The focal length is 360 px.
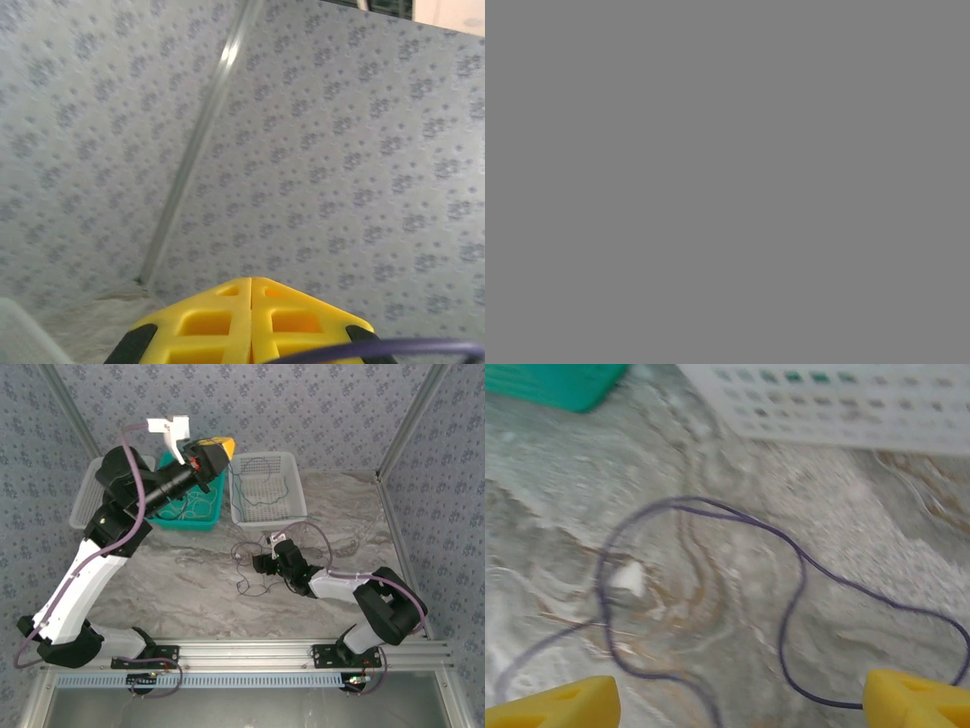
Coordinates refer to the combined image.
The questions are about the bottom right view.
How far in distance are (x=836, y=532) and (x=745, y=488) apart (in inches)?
2.23

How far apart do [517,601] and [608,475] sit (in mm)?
93

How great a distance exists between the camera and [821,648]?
0.149 m

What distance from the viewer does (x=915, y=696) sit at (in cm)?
7.2

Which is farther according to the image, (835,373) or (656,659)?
(656,659)

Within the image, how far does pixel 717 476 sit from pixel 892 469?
9.5 cm

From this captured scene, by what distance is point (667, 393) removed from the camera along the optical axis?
0.835ft

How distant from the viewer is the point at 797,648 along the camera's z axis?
0.498 feet

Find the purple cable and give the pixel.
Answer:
(782, 637)

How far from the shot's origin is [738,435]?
219 millimetres

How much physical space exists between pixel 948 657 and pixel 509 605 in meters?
0.221

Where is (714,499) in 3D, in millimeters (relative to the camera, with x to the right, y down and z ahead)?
(-7, -26, 201)

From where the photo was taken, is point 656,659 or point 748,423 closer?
point 656,659

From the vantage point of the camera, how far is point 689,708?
151 mm

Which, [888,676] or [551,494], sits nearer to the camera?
[888,676]

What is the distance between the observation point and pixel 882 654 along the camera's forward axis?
14.2 centimetres

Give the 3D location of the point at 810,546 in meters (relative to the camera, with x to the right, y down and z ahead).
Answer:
(0.041, 0.000, 0.172)

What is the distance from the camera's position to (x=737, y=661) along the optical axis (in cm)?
15.6
